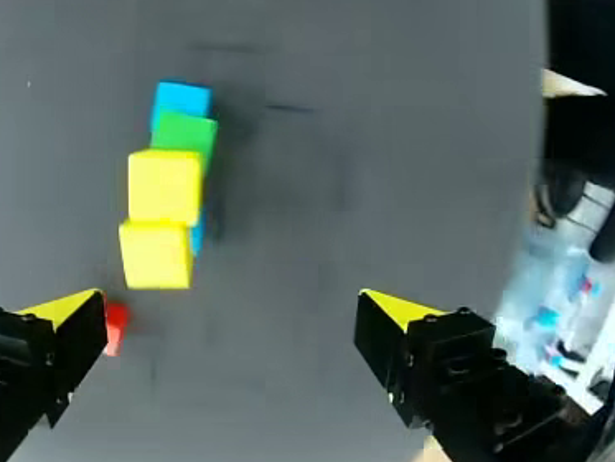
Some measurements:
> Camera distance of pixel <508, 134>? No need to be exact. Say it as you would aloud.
Two hundred seventy-seven millimetres.
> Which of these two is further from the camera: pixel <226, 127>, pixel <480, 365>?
Pixel <226, 127>.
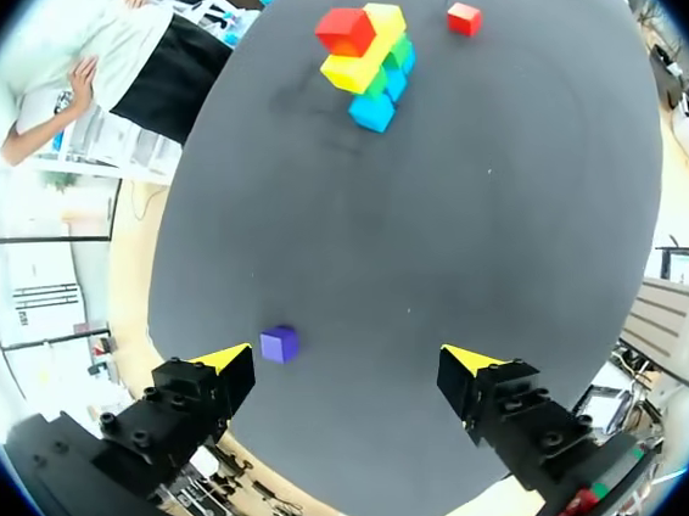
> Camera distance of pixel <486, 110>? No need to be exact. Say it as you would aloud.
One hundred ninety-two millimetres.
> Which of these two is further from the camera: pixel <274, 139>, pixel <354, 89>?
Pixel <274, 139>.
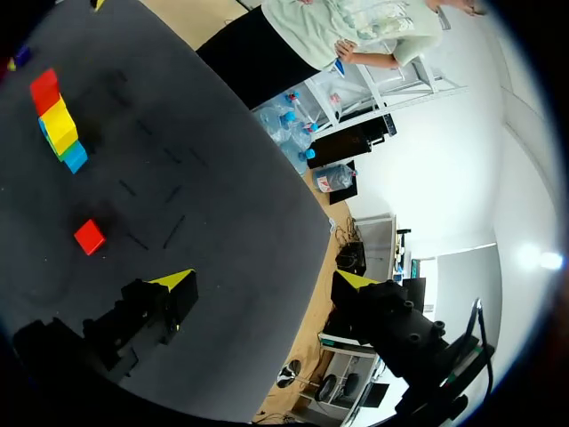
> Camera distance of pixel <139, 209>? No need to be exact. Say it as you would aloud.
Two hundred seven millimetres.
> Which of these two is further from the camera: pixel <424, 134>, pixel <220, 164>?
Pixel <424, 134>.
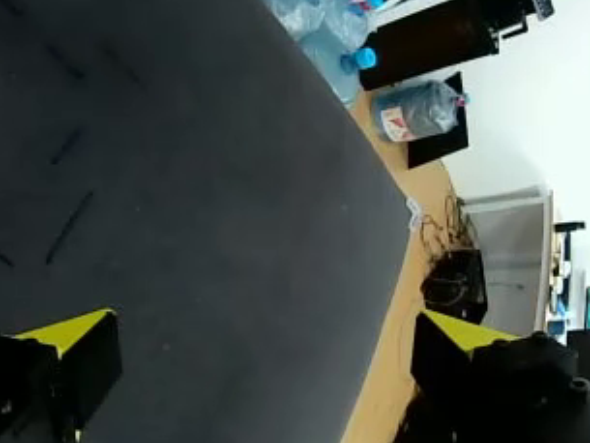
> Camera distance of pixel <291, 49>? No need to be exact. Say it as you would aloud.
Four hundred eleven millimetres.
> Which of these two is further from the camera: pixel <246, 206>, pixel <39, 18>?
Pixel <246, 206>.
